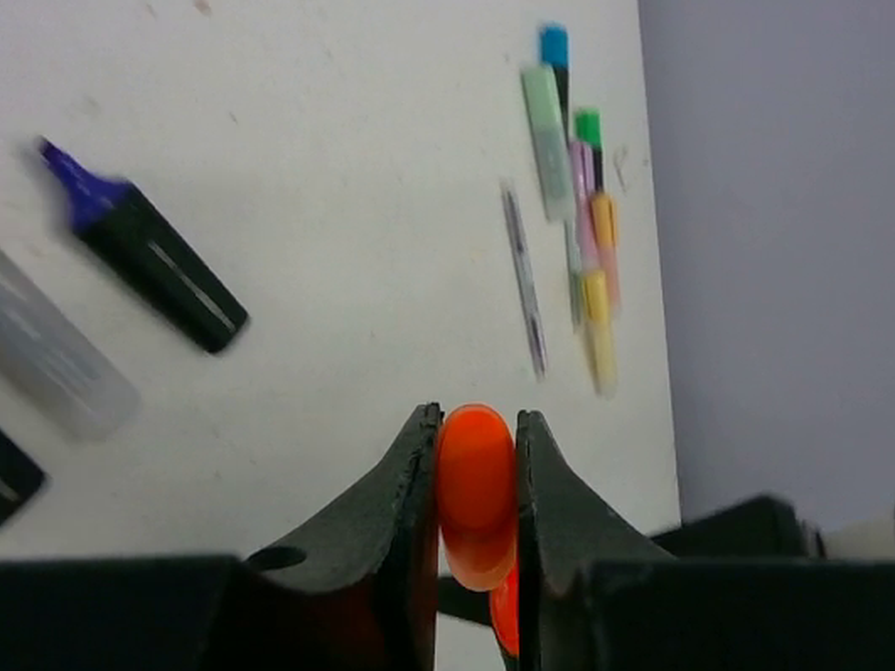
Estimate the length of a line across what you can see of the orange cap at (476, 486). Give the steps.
Physical size ≈ 3.7 cm
Edges: (474, 403), (479, 590)
Apparent size = √((479 - 474)² + (590 - 403)²) = 187 px
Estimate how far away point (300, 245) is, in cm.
31.8
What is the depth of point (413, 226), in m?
0.389
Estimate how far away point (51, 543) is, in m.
0.224
